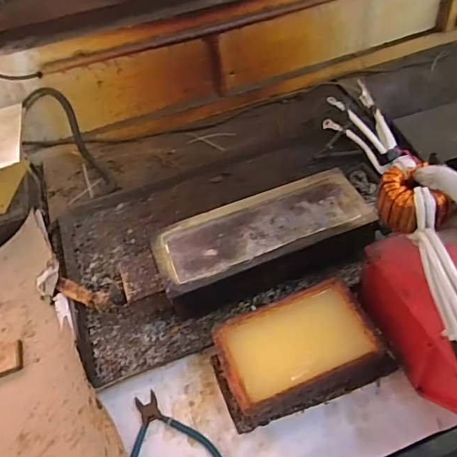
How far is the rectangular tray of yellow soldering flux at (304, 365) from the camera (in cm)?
62.4
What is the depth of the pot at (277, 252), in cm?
74.1
